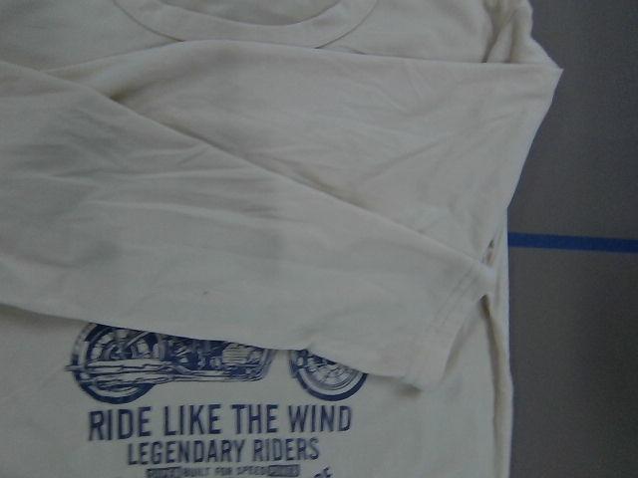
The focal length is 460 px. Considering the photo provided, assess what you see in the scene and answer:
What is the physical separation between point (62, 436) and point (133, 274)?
10.3 cm

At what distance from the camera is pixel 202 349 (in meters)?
0.287

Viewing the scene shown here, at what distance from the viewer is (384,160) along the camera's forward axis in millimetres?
310

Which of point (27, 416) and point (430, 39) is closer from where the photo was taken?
point (27, 416)

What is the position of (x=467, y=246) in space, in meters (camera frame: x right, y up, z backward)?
(0.100, -0.003, -0.315)

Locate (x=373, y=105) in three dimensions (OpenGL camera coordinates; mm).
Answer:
(36, 92, -311)

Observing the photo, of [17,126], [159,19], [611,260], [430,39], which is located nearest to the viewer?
[17,126]

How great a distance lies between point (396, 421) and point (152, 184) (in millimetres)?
219

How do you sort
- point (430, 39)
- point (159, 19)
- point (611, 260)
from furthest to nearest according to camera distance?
point (611, 260) → point (430, 39) → point (159, 19)

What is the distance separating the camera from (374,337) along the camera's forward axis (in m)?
0.305

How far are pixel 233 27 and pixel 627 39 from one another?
0.300m

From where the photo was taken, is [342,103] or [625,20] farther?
[625,20]

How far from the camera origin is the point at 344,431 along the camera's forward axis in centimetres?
30.1

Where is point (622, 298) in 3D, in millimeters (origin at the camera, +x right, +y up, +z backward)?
(225, -42, -344)

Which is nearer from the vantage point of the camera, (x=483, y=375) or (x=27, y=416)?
(x=27, y=416)

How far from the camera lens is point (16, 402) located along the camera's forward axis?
26.6 centimetres

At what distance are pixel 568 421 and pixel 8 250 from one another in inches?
15.19

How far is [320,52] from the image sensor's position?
30.3cm

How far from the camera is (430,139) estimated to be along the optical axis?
31.6 centimetres

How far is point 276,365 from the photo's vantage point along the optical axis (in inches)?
11.61

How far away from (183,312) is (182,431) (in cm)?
7.4

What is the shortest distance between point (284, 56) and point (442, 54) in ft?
0.363

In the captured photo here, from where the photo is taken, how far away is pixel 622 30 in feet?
1.167
